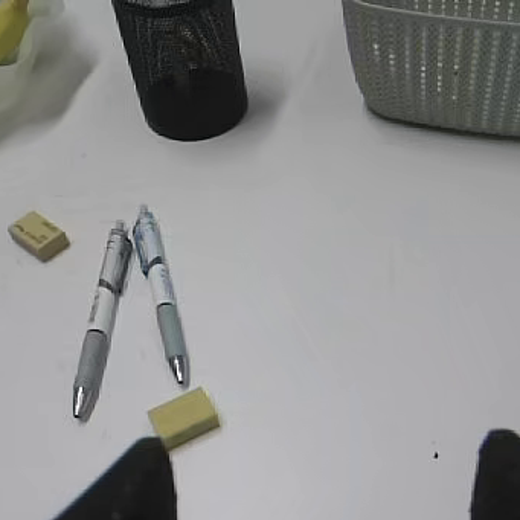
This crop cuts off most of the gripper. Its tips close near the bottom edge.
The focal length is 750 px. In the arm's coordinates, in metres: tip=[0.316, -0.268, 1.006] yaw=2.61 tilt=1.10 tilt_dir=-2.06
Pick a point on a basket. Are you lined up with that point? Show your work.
Basket: pixel (491, 67)
Going straight down, the gripper lands: below the image
Error right in the image ≈ 0.092 m
Error up in the image ≈ 0.350 m
Image right, in the arm's axes = (cos(yaw), sin(yaw)) = (cos(2.61), sin(2.61)) = (-0.862, 0.507)
Image up, in the arm's axes = (-sin(yaw), cos(yaw)) = (-0.507, -0.862)
Move = error right · image right + error up · image up = 0.092 · (-0.862, 0.507) + 0.350 · (-0.507, -0.862) = (-0.257, -0.255) m
New position = tip + move = (0.316, -0.268) + (-0.257, -0.255) = (0.059, -0.523) m
Length of the move = √((-0.257)² + (-0.255)²) = 0.362 m
Lined up (within 0.02 m)? 0.362 ≥ 0.02, so no
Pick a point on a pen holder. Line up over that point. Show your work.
Pen holder: pixel (180, 41)
Going straight down, the gripper lands: below the image
Error right in the image ≈ -0.094 m
Error up in the image ≈ 0.374 m
Image right, in the arm's axes = (cos(yaw), sin(yaw)) = (cos(2.61), sin(2.61)) = (-0.862, 0.507)
Image up, in the arm's axes = (-sin(yaw), cos(yaw)) = (-0.507, -0.862)
Move = error right · image right + error up · image up = -0.094 · (-0.862, 0.507) + 0.374 · (-0.507, -0.862) = (-0.109, -0.370) m
New position = tip + move = (0.316, -0.268) + (-0.109, -0.370) = (0.207, -0.638) m
Length of the move = √((-0.109)² + (-0.370)²) = 0.386 m
Lined up before the move (within 0.02 m)? 0.386 ≥ 0.02, so no
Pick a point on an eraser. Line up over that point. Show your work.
Eraser: pixel (186, 418)
Going straight down, the gripper lands: below the image
Error right in the image ≈ -0.082 m
Error up in the image ≈ 0.142 m
Image right, in the arm's axes = (cos(yaw), sin(yaw)) = (cos(2.61), sin(2.61)) = (-0.862, 0.507)
Image up, in the arm's axes = (-sin(yaw), cos(yaw)) = (-0.507, -0.862)
Move = error right · image right + error up · image up = -0.082 · (-0.862, 0.507) + 0.142 · (-0.507, -0.862) = (-0.001, -0.164) m
New position = tip + move = (0.316, -0.268) + (-0.001, -0.164) = (0.315, -0.432) m
Length of the move = √((-0.001)² + (-0.164)²) = 0.164 m
Lined up before the move (within 0.02 m)? 0.164 ≥ 0.02, so no
